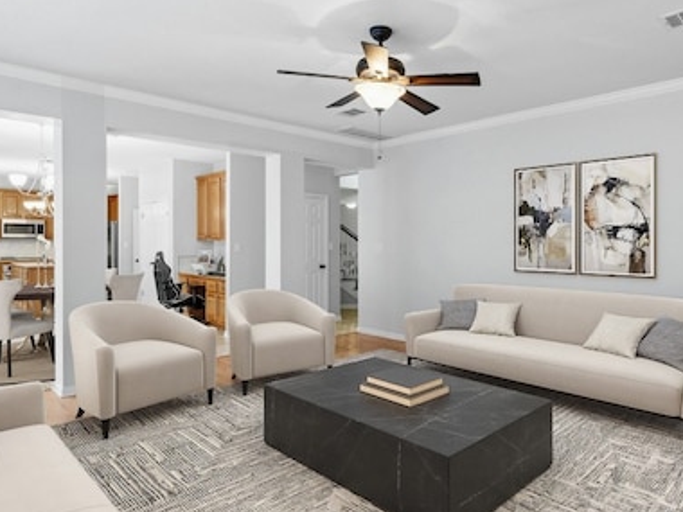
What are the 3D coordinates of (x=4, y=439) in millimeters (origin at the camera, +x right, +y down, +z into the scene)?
(-1452, 801, 2471)

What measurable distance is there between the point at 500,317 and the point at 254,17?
316 cm

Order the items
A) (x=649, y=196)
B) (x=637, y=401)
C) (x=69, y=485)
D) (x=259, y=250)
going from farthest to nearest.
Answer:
1. (x=259, y=250)
2. (x=649, y=196)
3. (x=637, y=401)
4. (x=69, y=485)

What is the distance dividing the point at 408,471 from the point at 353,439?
1.32ft

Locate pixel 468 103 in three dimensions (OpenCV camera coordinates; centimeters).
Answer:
(122, -145, 471)

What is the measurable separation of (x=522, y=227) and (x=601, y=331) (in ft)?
4.87

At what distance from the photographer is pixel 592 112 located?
4.43 metres

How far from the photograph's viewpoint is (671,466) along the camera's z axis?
9.03 ft

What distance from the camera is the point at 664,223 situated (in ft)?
13.1

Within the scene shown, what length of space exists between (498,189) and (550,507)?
3.49 m

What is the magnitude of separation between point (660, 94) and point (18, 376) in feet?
20.5

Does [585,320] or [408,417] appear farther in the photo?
[585,320]

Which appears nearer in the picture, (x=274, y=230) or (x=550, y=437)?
(x=550, y=437)

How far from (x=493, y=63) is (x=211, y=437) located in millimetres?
3264

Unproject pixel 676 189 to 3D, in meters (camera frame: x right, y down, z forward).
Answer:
(2.78, -0.55, 3.90)

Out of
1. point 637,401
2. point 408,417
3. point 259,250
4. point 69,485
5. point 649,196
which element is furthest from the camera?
point 259,250

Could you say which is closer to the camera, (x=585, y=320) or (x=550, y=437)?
(x=550, y=437)

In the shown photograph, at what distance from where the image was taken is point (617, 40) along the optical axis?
314 cm

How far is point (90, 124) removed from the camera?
15.2ft

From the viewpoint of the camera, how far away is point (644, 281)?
4.15 meters

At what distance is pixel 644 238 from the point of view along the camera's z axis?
4.09 metres

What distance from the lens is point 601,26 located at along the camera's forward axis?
9.67 ft

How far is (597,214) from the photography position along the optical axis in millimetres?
4403
